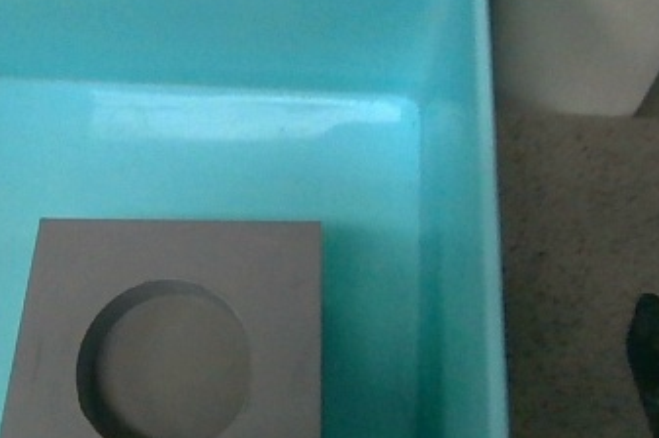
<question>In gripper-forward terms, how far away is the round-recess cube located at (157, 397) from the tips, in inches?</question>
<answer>3.3</answer>
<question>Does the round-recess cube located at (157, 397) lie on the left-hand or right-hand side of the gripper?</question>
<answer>left</answer>
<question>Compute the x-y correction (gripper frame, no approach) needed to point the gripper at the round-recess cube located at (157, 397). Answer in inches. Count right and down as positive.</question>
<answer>[-1.1, 4.3]</answer>
